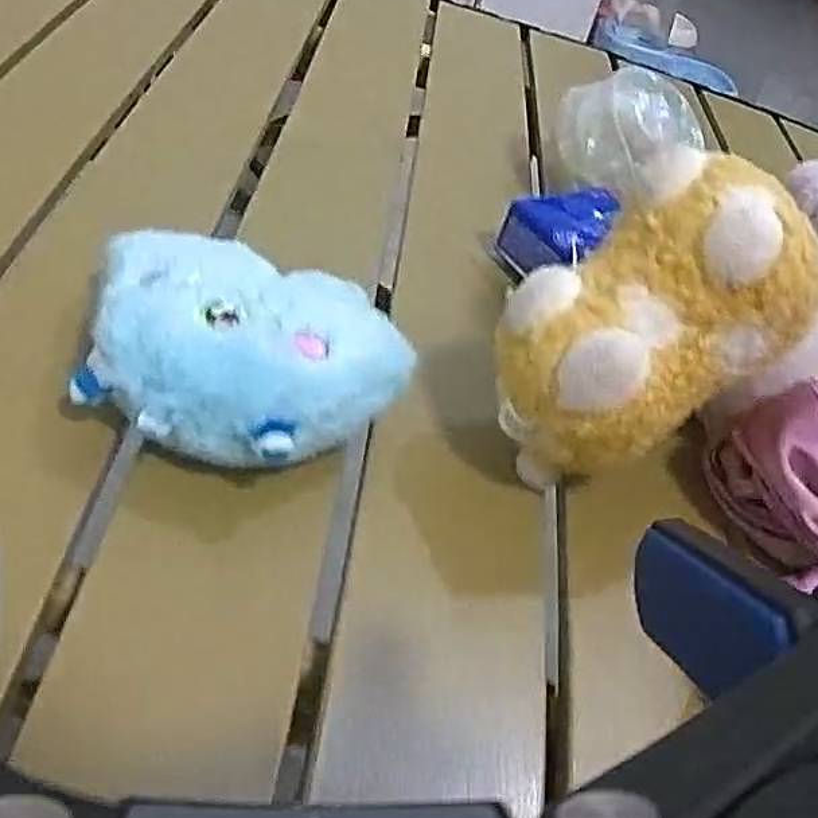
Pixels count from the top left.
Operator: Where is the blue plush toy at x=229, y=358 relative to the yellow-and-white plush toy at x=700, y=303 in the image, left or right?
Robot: left
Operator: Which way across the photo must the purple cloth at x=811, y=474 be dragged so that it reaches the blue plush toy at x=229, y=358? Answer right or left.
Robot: left
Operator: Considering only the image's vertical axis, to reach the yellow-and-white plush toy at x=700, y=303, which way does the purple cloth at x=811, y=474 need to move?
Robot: up
